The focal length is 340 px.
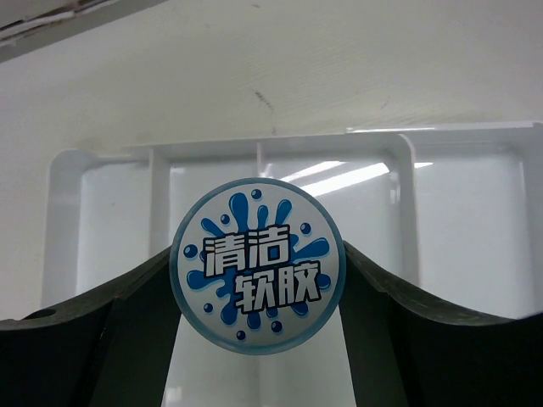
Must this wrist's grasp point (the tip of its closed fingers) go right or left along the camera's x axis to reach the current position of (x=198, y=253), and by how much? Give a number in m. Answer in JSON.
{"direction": "left", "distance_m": 0.020}

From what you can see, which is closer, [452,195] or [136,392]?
[136,392]

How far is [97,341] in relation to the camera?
7.1 centimetres

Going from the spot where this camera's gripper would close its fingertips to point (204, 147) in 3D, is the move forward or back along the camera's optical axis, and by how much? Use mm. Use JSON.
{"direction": "forward", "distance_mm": 102}

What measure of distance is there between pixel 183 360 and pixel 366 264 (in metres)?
0.198

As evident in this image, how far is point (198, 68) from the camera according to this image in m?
0.292

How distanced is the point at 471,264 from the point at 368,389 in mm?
180

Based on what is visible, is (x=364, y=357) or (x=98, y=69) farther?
(x=98, y=69)

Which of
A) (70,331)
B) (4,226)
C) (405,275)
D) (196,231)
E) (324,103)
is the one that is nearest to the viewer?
(70,331)

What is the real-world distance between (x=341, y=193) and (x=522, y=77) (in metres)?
0.165

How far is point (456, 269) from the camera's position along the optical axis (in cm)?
23.7

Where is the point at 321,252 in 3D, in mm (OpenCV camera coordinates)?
(16, 15, 112)

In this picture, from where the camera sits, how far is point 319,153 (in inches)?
9.97

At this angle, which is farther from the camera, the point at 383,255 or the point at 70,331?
the point at 383,255

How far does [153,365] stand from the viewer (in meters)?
0.103

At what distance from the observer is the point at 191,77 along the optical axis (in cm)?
29.2

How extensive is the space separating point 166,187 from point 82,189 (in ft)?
0.238

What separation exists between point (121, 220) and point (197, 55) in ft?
0.514

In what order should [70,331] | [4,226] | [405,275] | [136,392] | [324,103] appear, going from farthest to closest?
[4,226], [324,103], [405,275], [136,392], [70,331]

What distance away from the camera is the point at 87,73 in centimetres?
30.6

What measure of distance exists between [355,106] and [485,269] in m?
0.154

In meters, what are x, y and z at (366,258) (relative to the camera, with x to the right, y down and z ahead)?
(0.033, 0.019, 0.120)

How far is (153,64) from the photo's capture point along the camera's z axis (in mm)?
299

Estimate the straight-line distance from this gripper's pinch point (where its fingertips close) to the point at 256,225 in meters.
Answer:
0.038

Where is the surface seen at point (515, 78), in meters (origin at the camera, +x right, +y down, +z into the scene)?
(0.186, -0.098, 0.255)

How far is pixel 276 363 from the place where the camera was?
0.799 feet

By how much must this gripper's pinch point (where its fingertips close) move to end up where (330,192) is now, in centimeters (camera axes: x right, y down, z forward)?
(4.9, -2.9, 10.7)
